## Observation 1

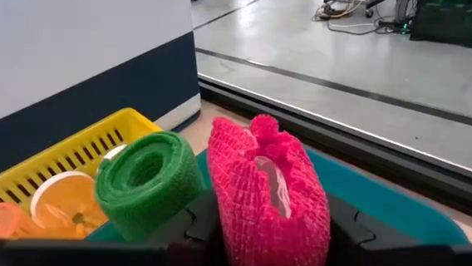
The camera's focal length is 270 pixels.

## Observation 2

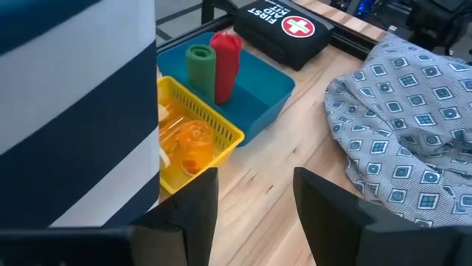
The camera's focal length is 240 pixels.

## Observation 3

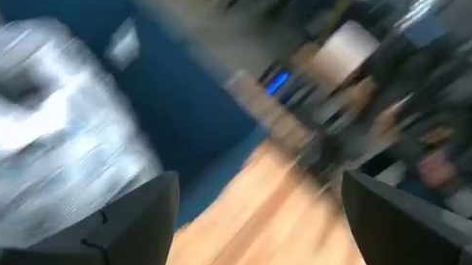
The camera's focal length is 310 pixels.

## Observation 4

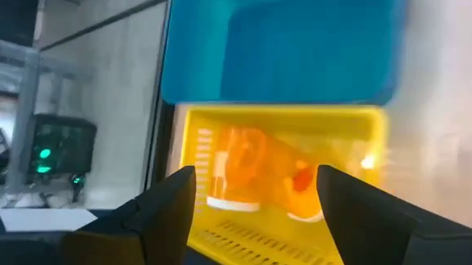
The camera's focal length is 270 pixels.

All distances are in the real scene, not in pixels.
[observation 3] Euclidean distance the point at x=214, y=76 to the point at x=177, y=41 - 0.071 m
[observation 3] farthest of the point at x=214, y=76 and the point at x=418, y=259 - the point at x=214, y=76
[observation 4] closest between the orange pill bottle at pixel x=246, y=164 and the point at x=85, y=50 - the orange pill bottle at pixel x=246, y=164
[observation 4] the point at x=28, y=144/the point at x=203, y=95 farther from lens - the point at x=28, y=144
